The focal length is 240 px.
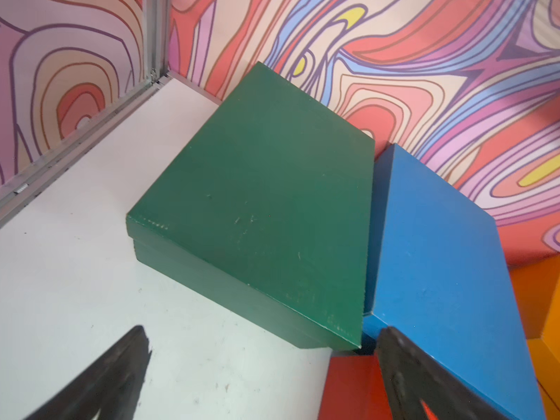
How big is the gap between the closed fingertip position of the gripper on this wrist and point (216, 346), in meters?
0.228

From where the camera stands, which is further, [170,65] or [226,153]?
[170,65]

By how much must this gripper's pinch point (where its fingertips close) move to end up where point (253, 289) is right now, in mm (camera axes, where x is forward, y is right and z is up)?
(124, -18, -21)

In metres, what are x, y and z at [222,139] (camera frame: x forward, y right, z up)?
(0.282, -0.071, 0.082)

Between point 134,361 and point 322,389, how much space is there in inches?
12.25

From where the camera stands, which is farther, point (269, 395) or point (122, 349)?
point (269, 395)

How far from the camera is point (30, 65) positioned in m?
0.257

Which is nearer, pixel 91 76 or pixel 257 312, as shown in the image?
pixel 257 312

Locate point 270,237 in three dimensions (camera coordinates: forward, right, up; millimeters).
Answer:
(250, -11, -27)

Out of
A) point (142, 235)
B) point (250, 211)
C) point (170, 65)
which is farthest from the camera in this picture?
point (170, 65)

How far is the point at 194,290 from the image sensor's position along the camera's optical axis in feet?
0.974

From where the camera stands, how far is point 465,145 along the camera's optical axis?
18.71 inches

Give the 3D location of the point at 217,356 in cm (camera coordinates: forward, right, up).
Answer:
(28.0, -7.6, -16.5)

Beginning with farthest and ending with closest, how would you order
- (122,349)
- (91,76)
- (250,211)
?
(91,76) > (250,211) > (122,349)

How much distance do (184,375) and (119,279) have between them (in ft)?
0.420

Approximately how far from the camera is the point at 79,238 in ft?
0.872

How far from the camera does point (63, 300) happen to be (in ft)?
0.772

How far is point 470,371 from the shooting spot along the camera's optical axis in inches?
11.71

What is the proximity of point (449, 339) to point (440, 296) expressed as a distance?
4.9 cm

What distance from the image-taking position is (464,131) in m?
0.457

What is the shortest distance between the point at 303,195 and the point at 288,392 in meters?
0.231

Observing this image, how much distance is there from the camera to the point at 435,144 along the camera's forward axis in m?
0.485

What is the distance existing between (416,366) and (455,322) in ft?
1.041

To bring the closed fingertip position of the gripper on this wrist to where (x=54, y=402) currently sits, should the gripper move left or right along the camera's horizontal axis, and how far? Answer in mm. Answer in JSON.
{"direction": "left", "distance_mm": 49}

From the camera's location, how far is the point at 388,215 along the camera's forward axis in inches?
14.43

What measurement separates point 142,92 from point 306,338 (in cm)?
50.5

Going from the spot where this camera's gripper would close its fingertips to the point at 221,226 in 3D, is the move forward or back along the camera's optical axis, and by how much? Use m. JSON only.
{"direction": "forward", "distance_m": 0.134}
